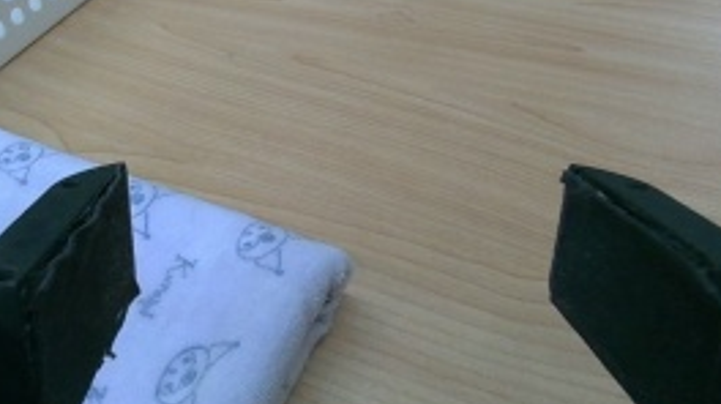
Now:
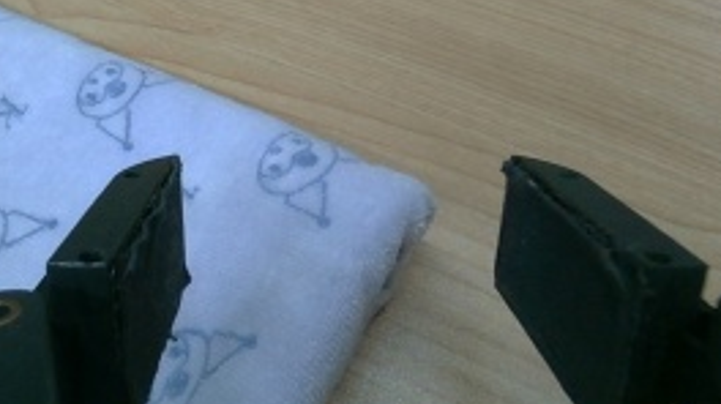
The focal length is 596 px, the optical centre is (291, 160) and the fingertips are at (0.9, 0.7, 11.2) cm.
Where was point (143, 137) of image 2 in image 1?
[157, 230]
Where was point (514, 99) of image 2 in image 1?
[410, 200]
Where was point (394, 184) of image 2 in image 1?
[324, 249]
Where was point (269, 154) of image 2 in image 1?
[243, 236]
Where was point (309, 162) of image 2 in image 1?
[270, 239]
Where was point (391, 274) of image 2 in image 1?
[324, 307]
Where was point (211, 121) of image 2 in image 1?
[203, 217]
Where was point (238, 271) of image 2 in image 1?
[225, 305]
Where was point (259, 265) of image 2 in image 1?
[239, 301]
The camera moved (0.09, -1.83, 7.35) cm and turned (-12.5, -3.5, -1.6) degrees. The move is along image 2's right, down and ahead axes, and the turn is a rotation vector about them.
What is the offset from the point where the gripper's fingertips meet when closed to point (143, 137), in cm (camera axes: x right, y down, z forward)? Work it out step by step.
Match in image 1: (157, 230)
Lens distortion: small
Without the rotation = (157, 230) rotated by (12.5, 3.5, 1.6) degrees = (195, 96)
Shift in x = 195 - 143 = 52 px
Pixels from centre = 195 - 291 = -96 px
Depth = (focal length * move right - pixels from centre * move ahead) / shift = (596 * 0.09 - (-96) * 7.35) / 52 = (53.64 - (-705.6)) / 52 = 759.24 / 52 = 14.6 cm
Right of the camera = (x - centre x) * depth / focal length = (143 - 291) * 14.6 / 596 = -3.6 cm
Down from the camera = (y - centre y) * depth / focal length = (137 - 160) * 14.6 / 596 = -0.6 cm
From the fingertips = (right, down, depth) - fingertips = (-3.6, -0.6, 14.6) - (0.9, 0.7, 11.2) = (-4.5, -1.3, 3.4) cm
If I closed now, would that point be between the fingertips? no
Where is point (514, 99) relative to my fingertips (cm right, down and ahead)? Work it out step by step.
Match in image 1: (410, 200)
Lens distortion: small
Without the rotation = (410, 200) rotated by (12.5, 3.5, 1.6) degrees = (450, 73)
Shift in x = 450 - 514 = -64 px
Pixels from centre = 450 - 291 = 159 px
Depth = (focal length * move right - pixels from centre * move ahead) / shift = (596 * 0.09 - 159 * 7.35) / (-64) = (53.64 - 1168.65) / (-64) = -1115.01 / (-64) = 17.4 cm
Right of the camera = (x - centre x) * depth / focal length = (514 - 291) * 17.4 / 596 = 6.5 cm
Down from the camera = (y - centre y) * depth / focal length = (99 - 160) * 17.4 / 596 = -1.8 cm
From the fingertips = (right, down, depth) - fingertips = (6.5, -1.8, 17.4) - (0.9, 0.7, 11.2) = (5.6, -2.5, 6.2) cm
If I closed now, would that point be between the fingertips? no
